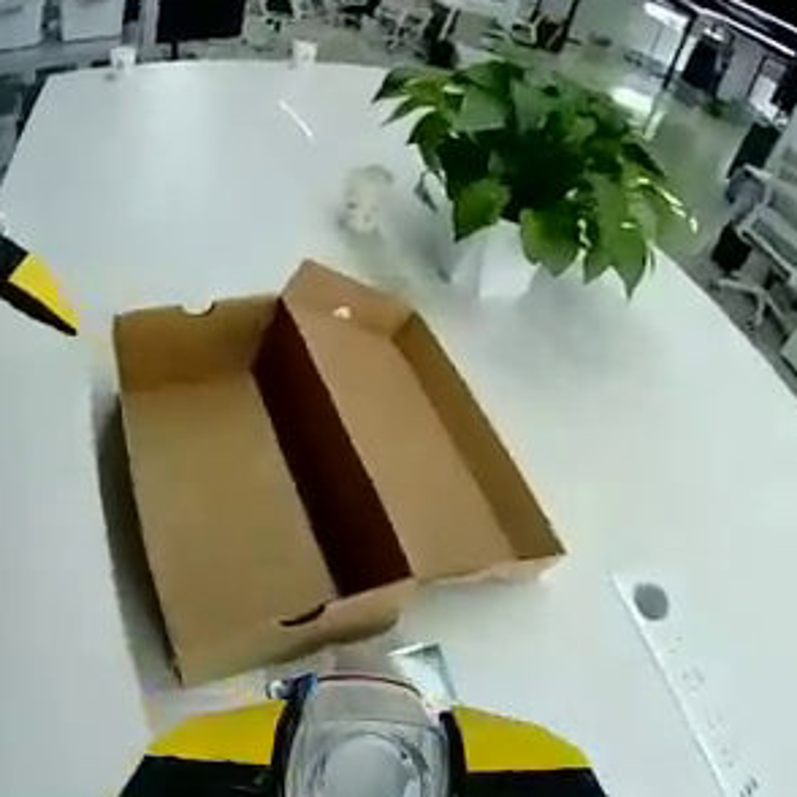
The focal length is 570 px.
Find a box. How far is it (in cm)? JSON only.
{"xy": [318, 462], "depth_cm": 45.5}
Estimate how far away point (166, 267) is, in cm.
63.6
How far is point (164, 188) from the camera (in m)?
0.76
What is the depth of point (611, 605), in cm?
46.4
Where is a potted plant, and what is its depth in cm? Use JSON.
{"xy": [540, 158], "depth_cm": 53.8}
